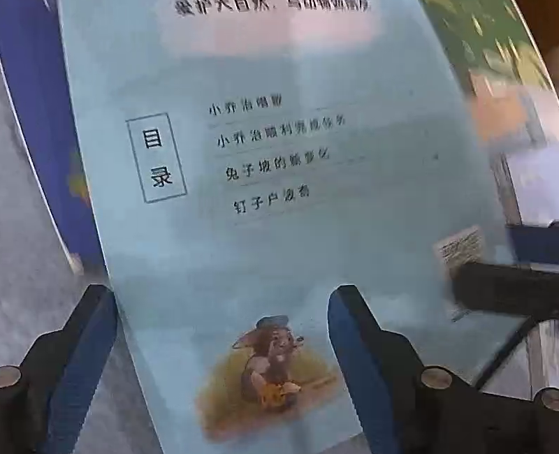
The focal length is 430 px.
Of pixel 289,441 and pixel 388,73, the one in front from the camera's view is pixel 289,441.
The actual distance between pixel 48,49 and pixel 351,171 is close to 4 inches.
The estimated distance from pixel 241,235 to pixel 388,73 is 4 inches.
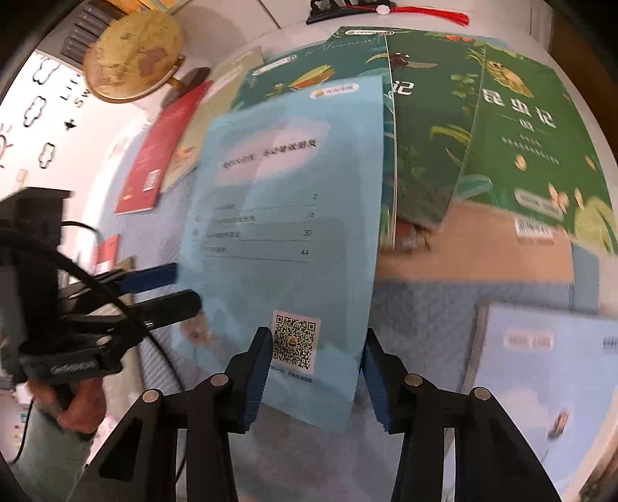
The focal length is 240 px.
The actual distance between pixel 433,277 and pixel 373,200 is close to 2 inches.
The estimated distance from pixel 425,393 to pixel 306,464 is 5 inches.
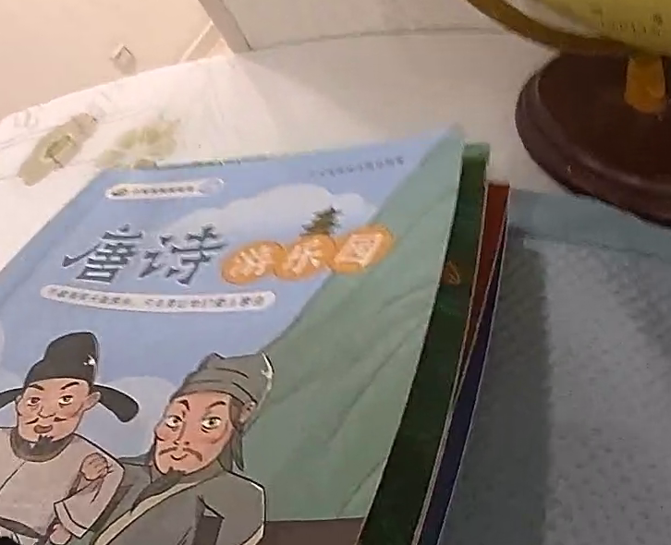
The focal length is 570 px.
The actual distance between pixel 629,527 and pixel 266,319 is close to 5 inches.
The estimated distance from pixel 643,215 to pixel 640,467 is 4 inches.
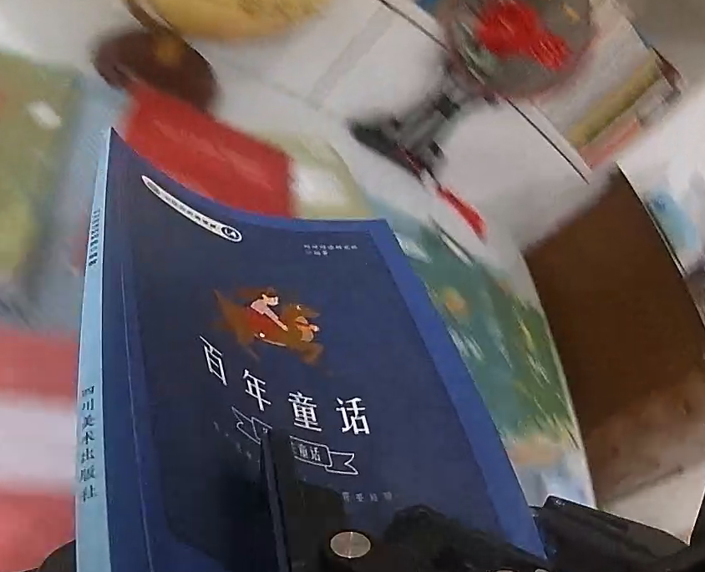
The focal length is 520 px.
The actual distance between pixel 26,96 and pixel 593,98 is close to 31 inches.
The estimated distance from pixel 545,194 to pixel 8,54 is 32 inches.
